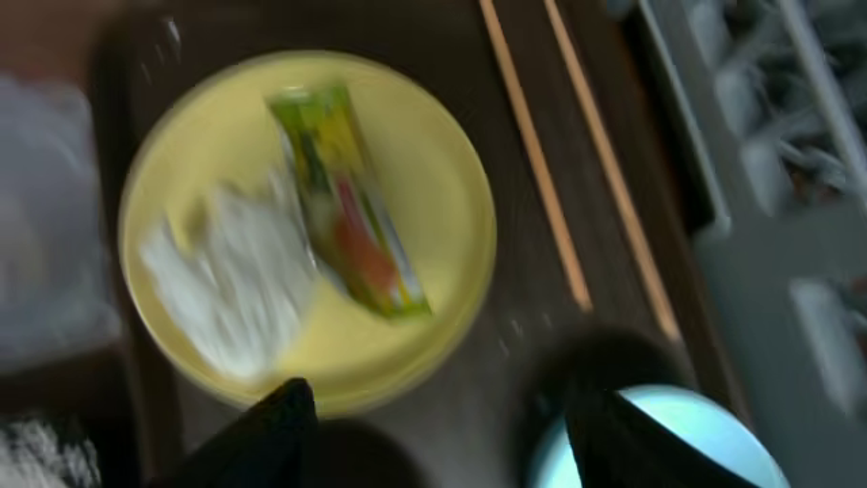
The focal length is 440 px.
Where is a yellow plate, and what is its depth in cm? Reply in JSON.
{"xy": [434, 176], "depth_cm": 24.7}
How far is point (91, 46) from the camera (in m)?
0.242
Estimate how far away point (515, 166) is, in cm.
25.8
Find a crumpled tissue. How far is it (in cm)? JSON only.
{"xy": [232, 277], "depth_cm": 20.4}
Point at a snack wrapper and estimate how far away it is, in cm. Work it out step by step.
Position in the image: (344, 204)
Edge pixels: (301, 91), (386, 318)
Size in pixels = sqrt((386 - 301)^2 + (318 - 91)^2) = 242 px
Real size ≈ 13.2 cm
Distance from the camera = focal length * real size / size in pixels = 440 * 13.2 / 242 = 24.0 cm
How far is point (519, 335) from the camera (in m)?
0.240
